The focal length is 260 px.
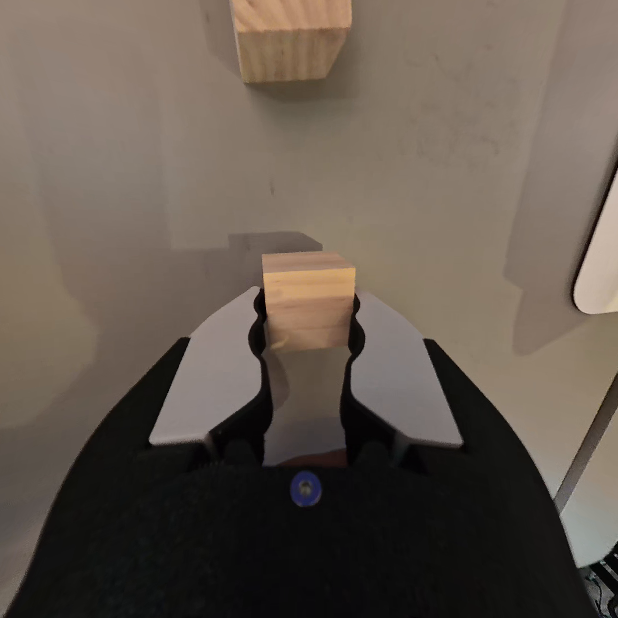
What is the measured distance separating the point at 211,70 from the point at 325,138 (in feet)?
0.188

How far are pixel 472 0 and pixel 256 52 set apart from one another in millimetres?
112

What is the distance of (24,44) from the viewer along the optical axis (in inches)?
3.97

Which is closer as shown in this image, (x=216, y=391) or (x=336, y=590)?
(x=336, y=590)

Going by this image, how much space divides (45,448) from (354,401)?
215 mm

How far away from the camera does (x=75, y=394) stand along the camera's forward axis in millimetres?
157

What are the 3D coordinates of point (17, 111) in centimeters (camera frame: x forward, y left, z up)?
(10.8, 12.1, 8.2)

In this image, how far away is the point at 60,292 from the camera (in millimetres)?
135

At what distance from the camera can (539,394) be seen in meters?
0.238

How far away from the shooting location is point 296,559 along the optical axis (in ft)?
0.135

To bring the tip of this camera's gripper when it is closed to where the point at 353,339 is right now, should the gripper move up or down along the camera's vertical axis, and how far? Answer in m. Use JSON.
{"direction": "down", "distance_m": 0.022}

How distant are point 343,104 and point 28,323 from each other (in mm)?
198

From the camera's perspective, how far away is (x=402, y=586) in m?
0.039

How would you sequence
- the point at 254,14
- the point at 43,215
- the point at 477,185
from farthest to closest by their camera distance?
the point at 477,185 > the point at 43,215 > the point at 254,14

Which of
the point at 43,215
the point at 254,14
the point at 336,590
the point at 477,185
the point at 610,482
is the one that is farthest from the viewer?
the point at 610,482

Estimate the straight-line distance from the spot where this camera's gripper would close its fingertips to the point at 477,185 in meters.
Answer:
0.121

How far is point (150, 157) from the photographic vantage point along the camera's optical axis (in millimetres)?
122

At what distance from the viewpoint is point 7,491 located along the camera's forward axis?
0.172 m

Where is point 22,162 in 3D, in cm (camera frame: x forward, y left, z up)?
(11.3, 12.6, 6.4)

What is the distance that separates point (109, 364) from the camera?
15.4cm

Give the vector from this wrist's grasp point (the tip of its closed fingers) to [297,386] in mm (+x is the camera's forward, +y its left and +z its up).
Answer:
(42, 7, -65)

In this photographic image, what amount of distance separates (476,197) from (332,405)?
0.169m

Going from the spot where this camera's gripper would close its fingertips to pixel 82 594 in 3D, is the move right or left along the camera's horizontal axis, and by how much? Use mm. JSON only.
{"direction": "left", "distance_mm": 32}

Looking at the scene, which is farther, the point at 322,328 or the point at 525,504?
the point at 322,328

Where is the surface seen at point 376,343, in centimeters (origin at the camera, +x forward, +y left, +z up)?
(9.0, -2.3, -1.2)

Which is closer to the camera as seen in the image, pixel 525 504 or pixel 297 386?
pixel 525 504

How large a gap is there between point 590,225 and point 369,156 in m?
0.171
